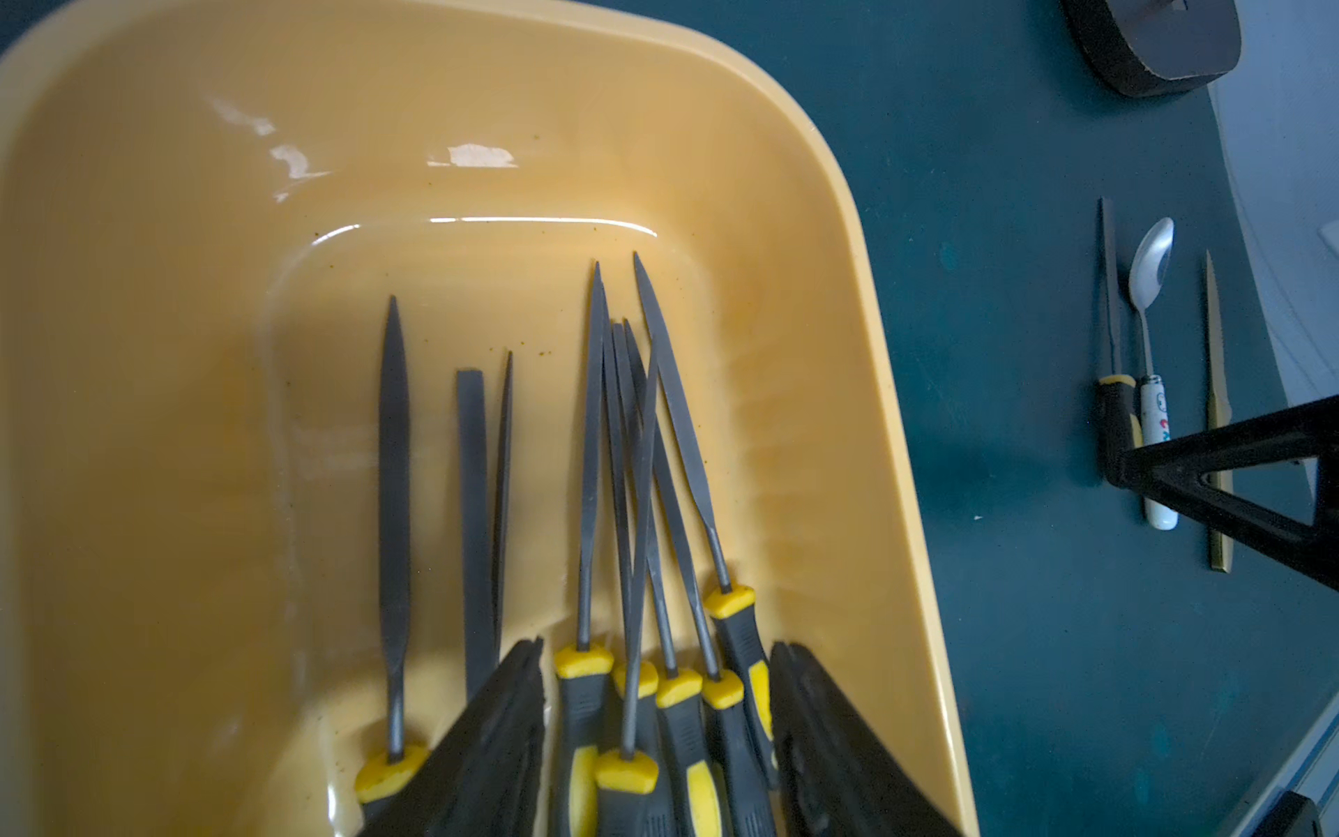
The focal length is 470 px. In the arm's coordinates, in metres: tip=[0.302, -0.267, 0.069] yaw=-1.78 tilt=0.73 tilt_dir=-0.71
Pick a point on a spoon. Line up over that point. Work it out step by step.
Spoon: at (1155, 248)
Where the gripper would land: (597, 609)
Offset right in the image ~ 0.345 m
Offset up in the image ~ 0.167 m
Image right, in the arm's axes = (cos(yaw), sin(yaw)) = (cos(-1.78), sin(-1.78)) = (-0.208, -0.978)
Image up, in the arm's axes = (-sin(yaw), cos(yaw)) = (0.978, -0.208)
Move = offset right * image right + offset up * image up = 0.345 * (-0.208, -0.978) + 0.167 * (0.978, -0.208) = (0.092, -0.372) m
New position = tip + move = (0.302, -0.267) + (0.092, -0.372) = (0.394, -0.639) m
Distance to move = sqrt(0.092**2 + (-0.372)**2) = 0.383 m
Lined up before moving (within 0.02 m)? 0.383 >= 0.02, so no
